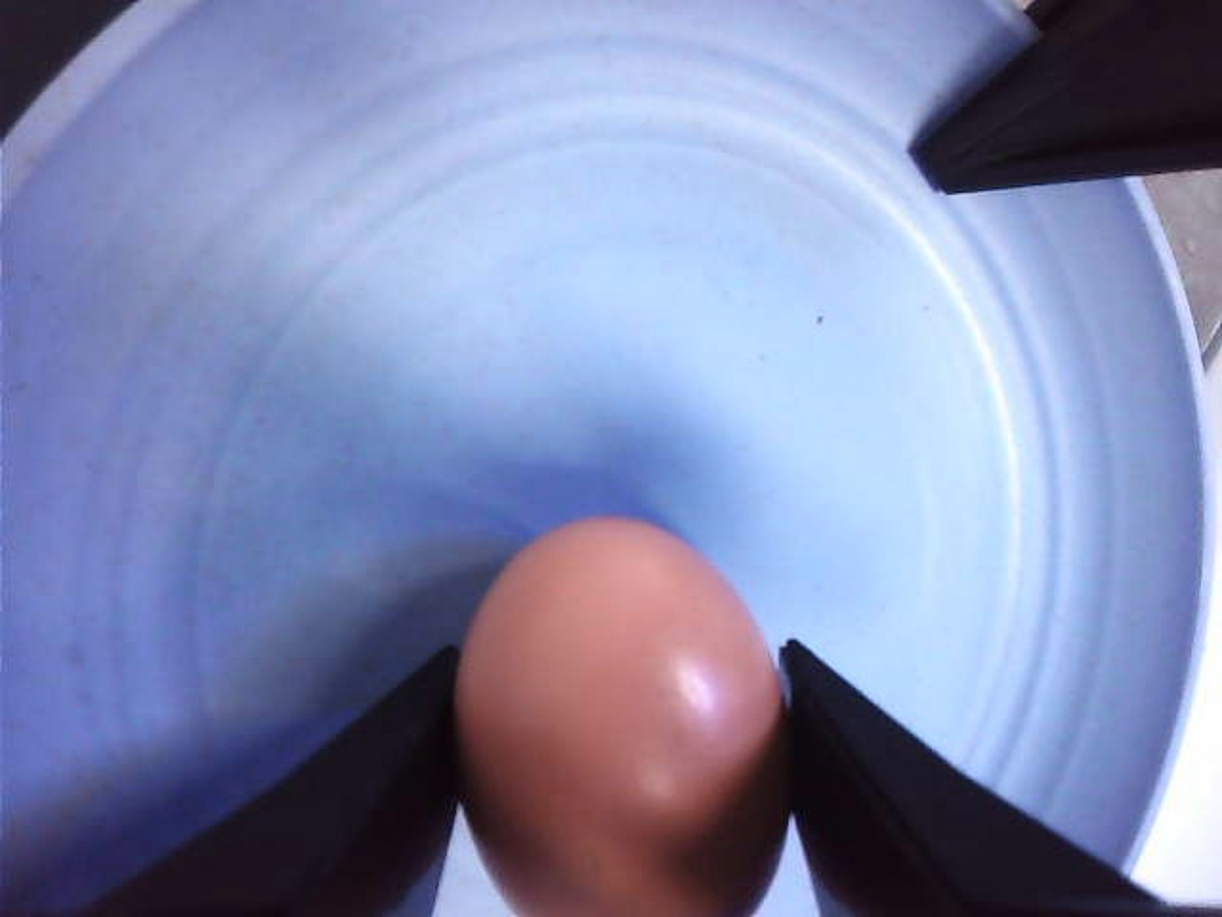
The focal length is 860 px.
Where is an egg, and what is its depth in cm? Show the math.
Location: (621, 707)
Edge pixels: (457, 717), (781, 717)
Apparent size = 781 - 457 = 324 px
True size ≈ 3.9 cm
Depth = focal length * true size / apparent size = 860 * 3.9 / 324 = 10.4 cm
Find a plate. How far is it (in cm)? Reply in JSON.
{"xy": [388, 291], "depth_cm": 12.4}
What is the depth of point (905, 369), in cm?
16.3
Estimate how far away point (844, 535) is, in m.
0.158
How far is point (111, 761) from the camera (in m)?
0.114
